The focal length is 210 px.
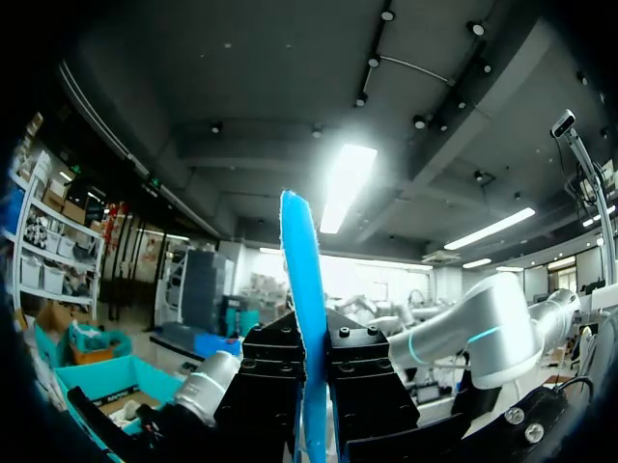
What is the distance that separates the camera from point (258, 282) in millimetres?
4542

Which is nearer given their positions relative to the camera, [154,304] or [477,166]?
[477,166]

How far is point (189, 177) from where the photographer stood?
2.682 metres

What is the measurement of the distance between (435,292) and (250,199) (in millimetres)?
4894

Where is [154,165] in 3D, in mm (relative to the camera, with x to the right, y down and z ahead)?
(-2173, -972, 1993)

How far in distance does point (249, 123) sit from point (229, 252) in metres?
3.271

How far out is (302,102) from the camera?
1692 mm

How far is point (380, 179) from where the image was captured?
2281mm

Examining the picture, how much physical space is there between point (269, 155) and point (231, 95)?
34.29 inches

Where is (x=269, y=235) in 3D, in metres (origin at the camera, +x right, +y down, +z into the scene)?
(-1.025, -0.032, 4.589)

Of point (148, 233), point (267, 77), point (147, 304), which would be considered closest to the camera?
point (267, 77)

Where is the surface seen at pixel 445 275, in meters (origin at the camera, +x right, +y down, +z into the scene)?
(3.494, 1.021, 4.596)

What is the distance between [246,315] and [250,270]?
9.742 feet

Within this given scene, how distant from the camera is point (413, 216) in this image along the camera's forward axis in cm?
323.4

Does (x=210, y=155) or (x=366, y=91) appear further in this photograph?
(x=210, y=155)

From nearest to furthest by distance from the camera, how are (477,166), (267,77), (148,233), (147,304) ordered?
(267,77) → (477,166) → (147,304) → (148,233)

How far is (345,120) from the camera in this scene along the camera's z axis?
1841 millimetres

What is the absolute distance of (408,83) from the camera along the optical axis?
4.042 feet

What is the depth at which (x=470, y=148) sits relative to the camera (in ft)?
5.489

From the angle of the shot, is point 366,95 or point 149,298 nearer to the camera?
point 366,95

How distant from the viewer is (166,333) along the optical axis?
1.226 m

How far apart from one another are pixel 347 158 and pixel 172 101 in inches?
84.33

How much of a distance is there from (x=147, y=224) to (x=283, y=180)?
10.721 ft
